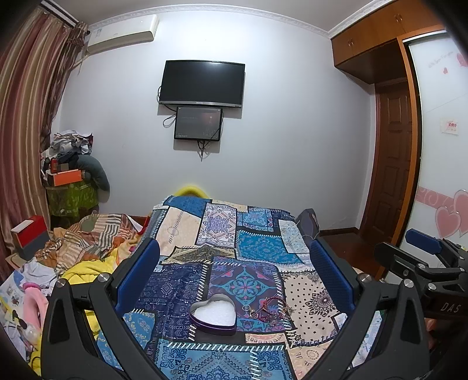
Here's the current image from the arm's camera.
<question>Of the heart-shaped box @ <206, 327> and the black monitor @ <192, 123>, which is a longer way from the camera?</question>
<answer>The black monitor, by depth.</answer>
